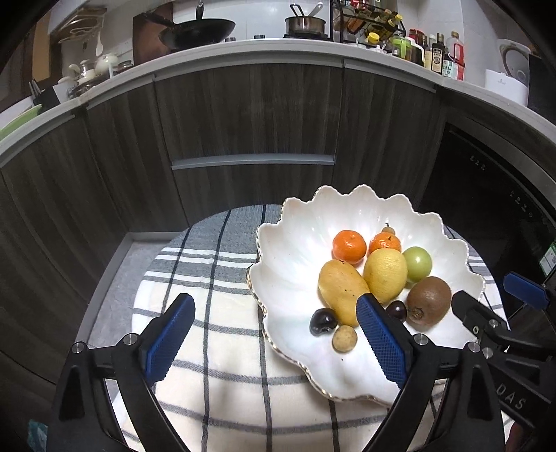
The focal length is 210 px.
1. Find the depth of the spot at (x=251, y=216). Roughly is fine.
The spot at (x=251, y=216) sits about 14 inches away.
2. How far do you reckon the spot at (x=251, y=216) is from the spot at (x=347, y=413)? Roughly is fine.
About 13 inches, straight-line.
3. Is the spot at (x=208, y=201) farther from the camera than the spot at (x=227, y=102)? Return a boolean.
true
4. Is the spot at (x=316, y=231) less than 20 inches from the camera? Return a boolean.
true
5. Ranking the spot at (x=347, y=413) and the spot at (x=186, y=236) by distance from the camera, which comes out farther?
The spot at (x=186, y=236) is farther.
